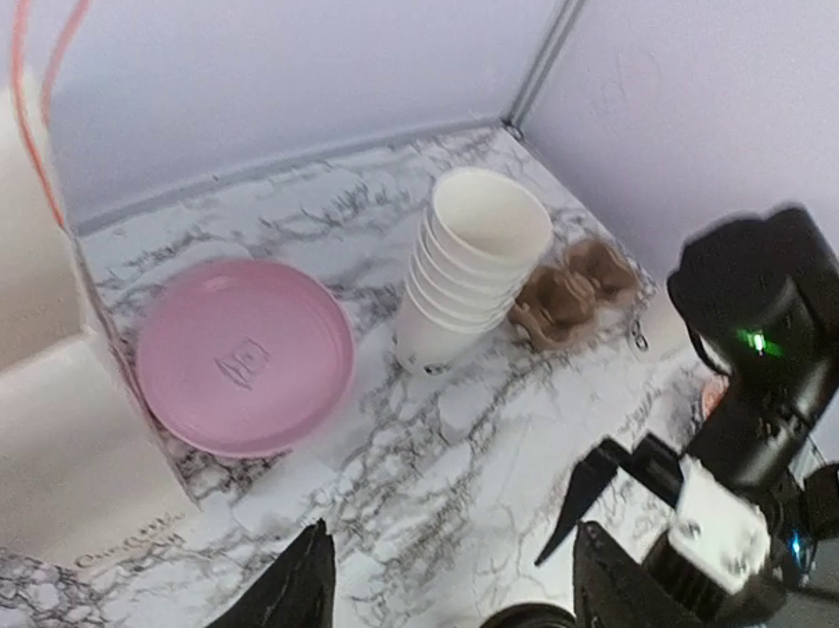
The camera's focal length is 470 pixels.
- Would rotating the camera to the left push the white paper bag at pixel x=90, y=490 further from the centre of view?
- No.
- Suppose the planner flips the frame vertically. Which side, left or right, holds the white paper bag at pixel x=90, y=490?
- Left.
